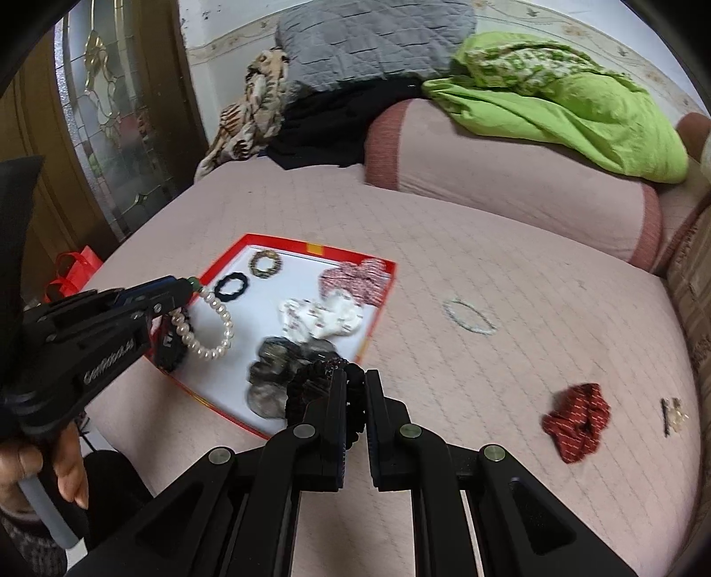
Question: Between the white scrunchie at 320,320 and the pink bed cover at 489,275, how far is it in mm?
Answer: 271

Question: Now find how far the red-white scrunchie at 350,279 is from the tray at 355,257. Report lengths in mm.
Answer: 53

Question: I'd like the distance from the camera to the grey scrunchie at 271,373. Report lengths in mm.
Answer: 245

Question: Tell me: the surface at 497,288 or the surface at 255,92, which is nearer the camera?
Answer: surface at 497,288

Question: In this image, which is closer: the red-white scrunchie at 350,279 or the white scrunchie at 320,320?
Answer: white scrunchie

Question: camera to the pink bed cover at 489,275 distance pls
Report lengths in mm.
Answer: 373

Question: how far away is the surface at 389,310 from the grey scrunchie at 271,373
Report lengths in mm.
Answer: 170

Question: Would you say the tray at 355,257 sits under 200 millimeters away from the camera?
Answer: nope

